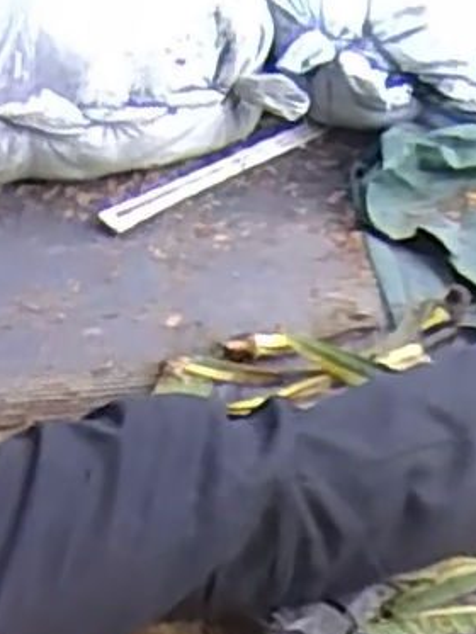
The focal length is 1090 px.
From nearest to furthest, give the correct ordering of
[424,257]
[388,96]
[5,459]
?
1. [5,459]
2. [424,257]
3. [388,96]

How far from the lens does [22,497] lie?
1.858 feet

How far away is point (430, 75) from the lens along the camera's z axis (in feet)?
3.59

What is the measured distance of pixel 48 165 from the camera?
3.418 ft

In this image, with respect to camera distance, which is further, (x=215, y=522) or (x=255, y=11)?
(x=255, y=11)

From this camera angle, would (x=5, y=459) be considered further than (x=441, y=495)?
No

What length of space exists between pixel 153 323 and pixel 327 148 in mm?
326

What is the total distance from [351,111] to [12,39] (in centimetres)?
34.1

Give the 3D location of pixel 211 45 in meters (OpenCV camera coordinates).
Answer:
(-0.026, -0.260, 1.053)

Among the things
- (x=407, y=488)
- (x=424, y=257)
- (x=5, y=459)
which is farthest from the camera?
(x=424, y=257)

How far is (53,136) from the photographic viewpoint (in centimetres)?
102.7

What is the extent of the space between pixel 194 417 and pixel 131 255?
36.5 centimetres

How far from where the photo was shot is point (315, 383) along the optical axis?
2.817ft

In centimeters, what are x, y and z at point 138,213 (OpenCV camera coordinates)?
(-9.4, -9.7, 102.6)

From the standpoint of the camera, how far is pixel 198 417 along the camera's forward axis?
0.66m

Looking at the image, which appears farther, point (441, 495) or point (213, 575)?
point (441, 495)

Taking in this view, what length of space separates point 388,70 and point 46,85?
338 millimetres

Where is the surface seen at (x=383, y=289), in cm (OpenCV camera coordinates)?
(12.5, -2.3, 96.4)

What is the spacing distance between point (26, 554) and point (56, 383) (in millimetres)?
333

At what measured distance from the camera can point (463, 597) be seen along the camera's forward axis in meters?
0.75

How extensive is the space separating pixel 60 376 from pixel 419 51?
498 mm

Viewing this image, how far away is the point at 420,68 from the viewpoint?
1094 mm

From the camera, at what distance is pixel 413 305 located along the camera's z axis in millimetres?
934
